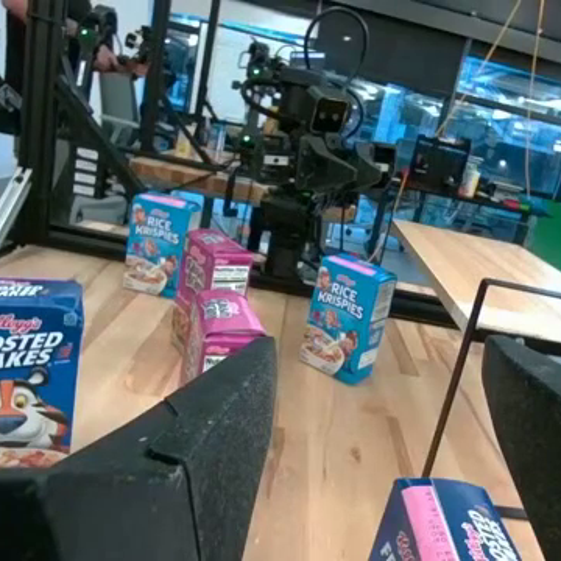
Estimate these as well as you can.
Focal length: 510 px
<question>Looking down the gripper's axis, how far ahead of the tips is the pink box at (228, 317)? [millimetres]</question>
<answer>Approximately 213 millimetres</answer>
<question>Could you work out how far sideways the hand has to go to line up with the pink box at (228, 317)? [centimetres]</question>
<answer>Left by 8.9 centimetres</answer>
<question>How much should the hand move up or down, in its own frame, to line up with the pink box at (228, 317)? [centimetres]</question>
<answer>Down by 9.0 centimetres</answer>
